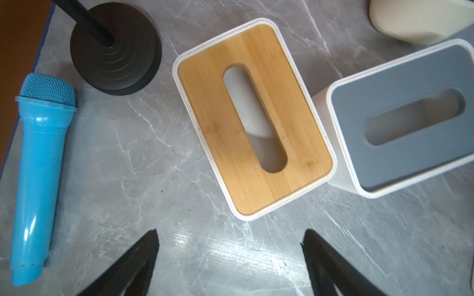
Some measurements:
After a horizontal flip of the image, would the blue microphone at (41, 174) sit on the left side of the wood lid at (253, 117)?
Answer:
No
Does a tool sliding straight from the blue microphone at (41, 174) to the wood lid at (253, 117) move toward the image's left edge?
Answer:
No
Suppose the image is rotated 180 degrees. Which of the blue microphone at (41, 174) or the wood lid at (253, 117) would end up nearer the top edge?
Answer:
The blue microphone
